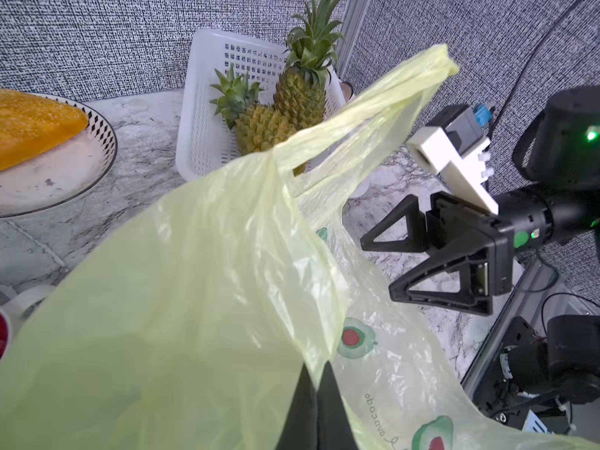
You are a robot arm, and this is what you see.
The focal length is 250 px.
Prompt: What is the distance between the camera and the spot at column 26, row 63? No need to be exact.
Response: approx. 16 inches

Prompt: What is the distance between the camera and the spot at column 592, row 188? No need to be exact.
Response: approx. 7 inches

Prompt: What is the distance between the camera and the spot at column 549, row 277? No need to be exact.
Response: approx. 20 inches

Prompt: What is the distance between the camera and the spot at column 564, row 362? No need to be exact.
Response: approx. 11 inches

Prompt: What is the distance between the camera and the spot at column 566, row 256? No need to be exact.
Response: approx. 20 inches

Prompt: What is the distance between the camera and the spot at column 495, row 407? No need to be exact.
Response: approx. 14 inches

